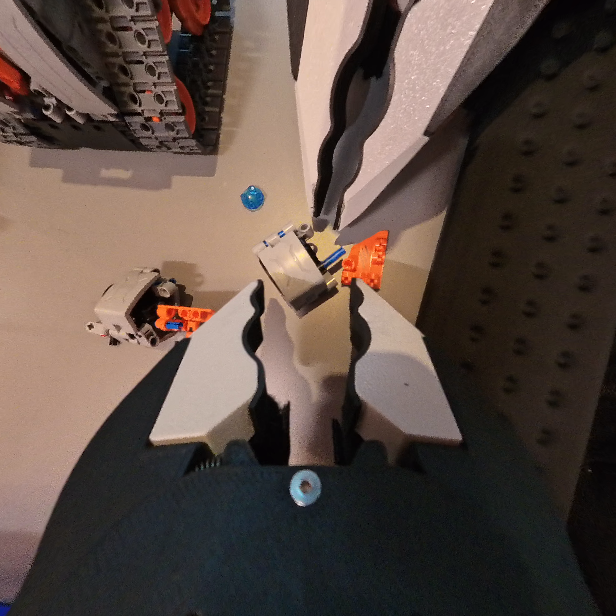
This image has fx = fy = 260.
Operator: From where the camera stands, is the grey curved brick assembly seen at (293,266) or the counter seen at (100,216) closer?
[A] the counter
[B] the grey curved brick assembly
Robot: [B] the grey curved brick assembly
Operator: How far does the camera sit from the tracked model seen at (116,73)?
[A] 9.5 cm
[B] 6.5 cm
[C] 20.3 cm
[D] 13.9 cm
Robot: [D] 13.9 cm
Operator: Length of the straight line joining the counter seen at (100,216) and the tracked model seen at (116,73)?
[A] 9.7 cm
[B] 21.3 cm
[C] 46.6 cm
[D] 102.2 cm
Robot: [A] 9.7 cm
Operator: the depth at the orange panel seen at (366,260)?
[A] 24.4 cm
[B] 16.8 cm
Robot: [B] 16.8 cm
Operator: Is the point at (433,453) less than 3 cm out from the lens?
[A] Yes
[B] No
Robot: [B] No
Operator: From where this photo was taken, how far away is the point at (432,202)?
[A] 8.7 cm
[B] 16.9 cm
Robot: [B] 16.9 cm
